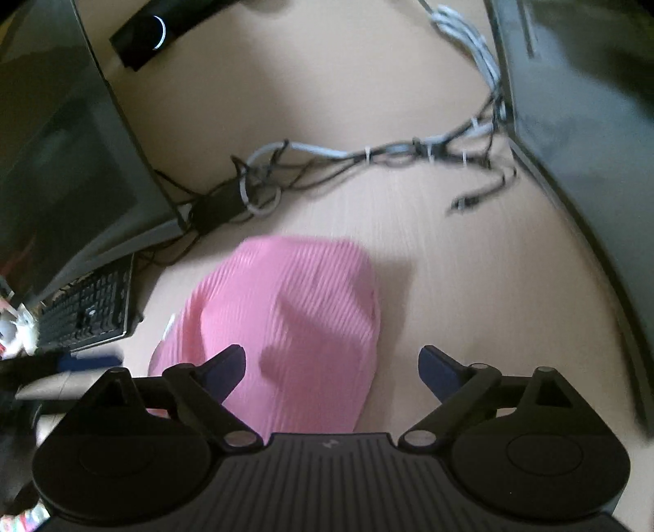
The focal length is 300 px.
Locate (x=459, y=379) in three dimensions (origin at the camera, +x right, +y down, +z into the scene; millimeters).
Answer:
(42, 32, 90)

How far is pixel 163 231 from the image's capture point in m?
0.288

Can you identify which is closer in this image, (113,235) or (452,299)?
(452,299)

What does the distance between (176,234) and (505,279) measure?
31.2 cm

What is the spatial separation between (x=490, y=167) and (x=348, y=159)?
187 millimetres

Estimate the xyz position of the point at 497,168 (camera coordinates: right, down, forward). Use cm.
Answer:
(19.5, -13.0, 29.9)

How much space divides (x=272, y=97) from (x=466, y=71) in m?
0.264

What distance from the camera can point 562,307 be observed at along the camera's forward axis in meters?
0.179

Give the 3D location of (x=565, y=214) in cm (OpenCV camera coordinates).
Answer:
(21.6, -6.1, 21.4)

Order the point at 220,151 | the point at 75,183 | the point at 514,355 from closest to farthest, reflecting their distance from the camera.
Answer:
the point at 514,355, the point at 75,183, the point at 220,151

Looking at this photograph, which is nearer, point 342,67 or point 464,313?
point 464,313

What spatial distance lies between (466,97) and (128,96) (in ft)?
1.671

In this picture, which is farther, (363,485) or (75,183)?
(75,183)

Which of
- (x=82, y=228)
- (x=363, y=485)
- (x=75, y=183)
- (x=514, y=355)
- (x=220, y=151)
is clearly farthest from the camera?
(x=220, y=151)

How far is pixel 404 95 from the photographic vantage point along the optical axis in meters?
0.341

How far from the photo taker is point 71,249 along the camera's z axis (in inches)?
13.29

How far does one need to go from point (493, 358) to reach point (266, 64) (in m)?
0.420

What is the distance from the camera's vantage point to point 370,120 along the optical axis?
14.76 inches

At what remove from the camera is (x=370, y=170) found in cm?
39.3

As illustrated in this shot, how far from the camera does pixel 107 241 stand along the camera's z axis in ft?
1.035

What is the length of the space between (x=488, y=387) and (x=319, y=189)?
0.374 m

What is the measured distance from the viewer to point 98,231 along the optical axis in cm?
30.5

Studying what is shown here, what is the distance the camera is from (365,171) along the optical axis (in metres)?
0.396
